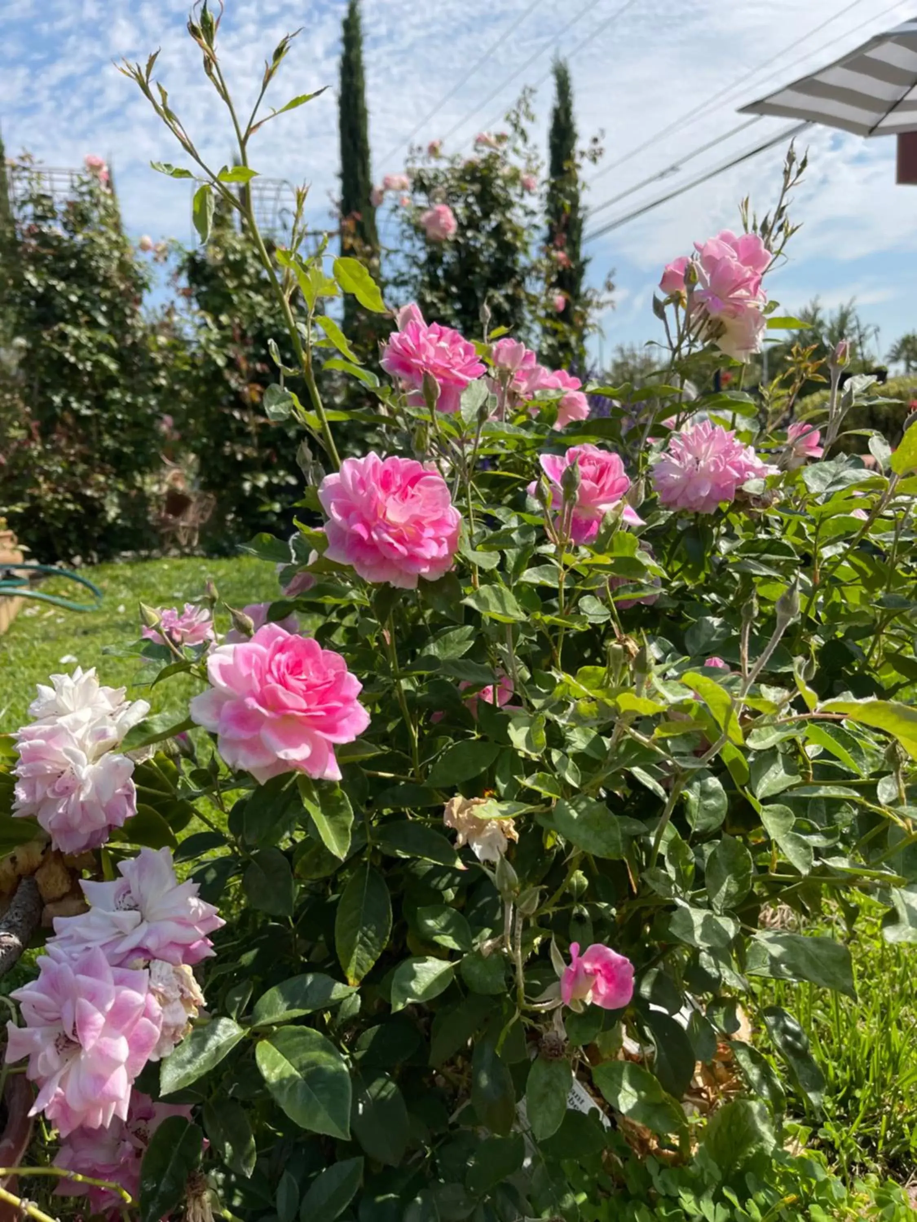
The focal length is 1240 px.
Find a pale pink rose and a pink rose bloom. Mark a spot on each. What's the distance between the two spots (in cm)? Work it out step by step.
Pale pink rose: pixel (280, 704), depth ≈ 63.3 cm
Pink rose bloom: pixel (84, 1038), depth ≈ 61.6 cm
Offset across the image ≈ 19.0 cm
Depth offset = 63.3 - 61.6 = 1.7 cm
Total distance = √(offset across the image² + depth offset²) = √(19.0² + 1.7²) = 19.1 cm
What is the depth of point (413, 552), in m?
0.704
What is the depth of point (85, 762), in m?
0.728
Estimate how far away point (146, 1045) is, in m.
0.629
